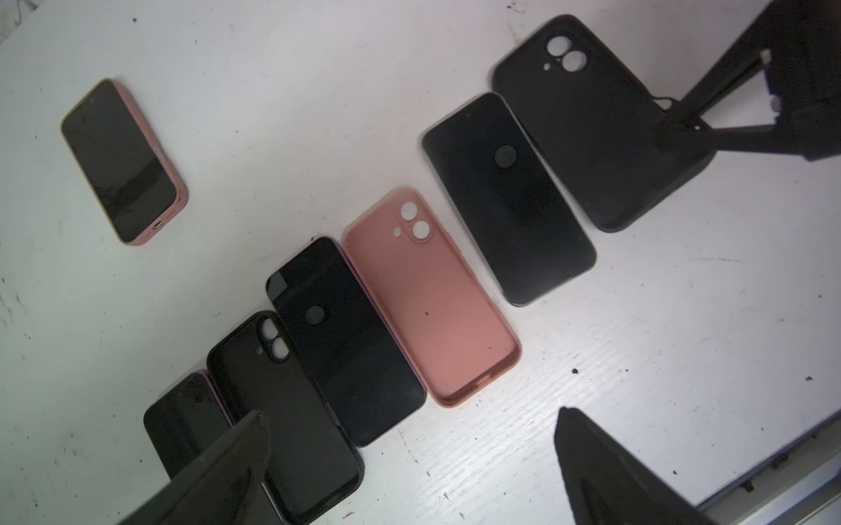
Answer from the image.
Input: If this photo were rotated 90 degrees clockwise, would the black case @ (588, 113) end up nearer the top or bottom?
Output: bottom
Input: Dragging the black case @ (588, 113) to the left in the image: away from the centre or toward the centre?
Output: toward the centre
